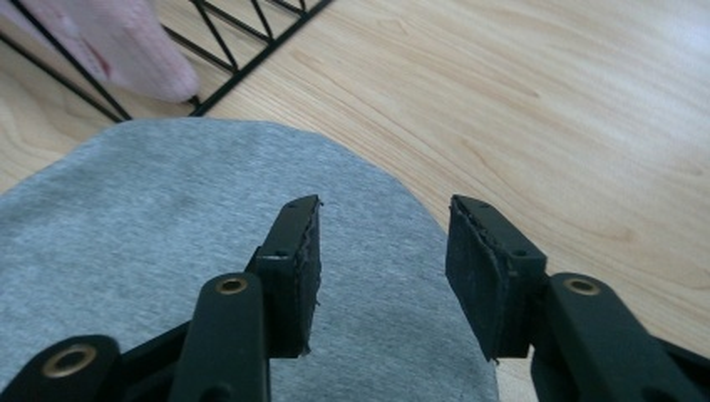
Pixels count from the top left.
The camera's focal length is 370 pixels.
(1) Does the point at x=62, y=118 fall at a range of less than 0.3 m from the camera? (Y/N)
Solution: Y
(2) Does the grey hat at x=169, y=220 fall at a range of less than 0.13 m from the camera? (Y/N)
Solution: N
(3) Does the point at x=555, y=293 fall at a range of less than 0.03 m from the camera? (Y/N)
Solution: N
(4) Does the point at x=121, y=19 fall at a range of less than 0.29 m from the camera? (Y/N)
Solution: Y
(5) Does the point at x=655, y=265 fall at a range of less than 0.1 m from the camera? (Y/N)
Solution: N
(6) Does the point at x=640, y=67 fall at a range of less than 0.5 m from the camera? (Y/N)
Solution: Y
